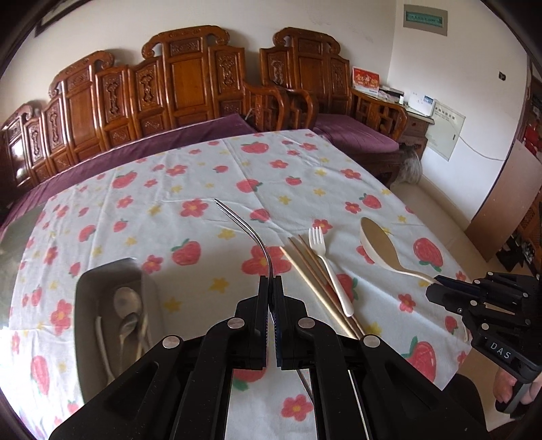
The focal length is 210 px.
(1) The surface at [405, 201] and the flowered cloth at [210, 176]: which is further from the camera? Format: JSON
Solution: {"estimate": "surface at [405, 201]"}
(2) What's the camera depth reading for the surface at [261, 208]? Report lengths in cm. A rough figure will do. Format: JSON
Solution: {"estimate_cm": 38}
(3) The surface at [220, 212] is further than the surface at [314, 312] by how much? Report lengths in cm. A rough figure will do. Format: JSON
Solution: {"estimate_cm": 12}
